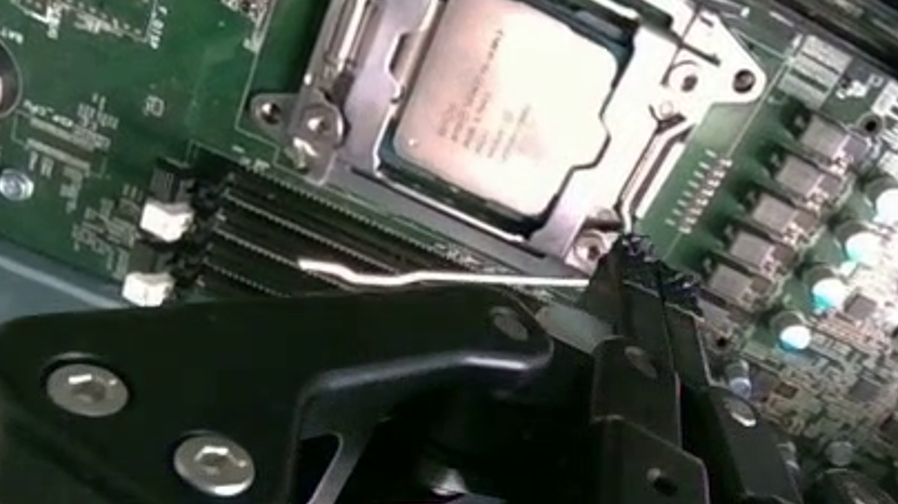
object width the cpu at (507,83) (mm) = 43
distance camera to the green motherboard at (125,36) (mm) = 197
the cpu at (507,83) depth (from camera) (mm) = 193
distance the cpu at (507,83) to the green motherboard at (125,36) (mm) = 87
